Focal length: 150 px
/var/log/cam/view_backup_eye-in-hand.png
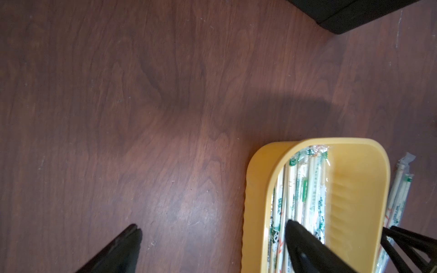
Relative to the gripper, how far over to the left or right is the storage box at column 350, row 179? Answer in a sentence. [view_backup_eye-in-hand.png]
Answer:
The side-to-side move that centers the gripper on the storage box at column 350, row 179 is 18.3 centimetres right.
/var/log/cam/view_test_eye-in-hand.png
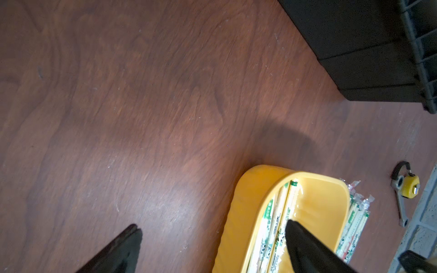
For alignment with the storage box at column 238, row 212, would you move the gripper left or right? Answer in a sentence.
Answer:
Relative to the end effector, the storage box at column 238, row 212 falls on the right.
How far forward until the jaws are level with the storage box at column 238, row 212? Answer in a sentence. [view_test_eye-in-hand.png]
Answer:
The forward offset of the storage box at column 238, row 212 from the gripper's fingertips along the gripper's pointing direction is 6.0 centimetres.
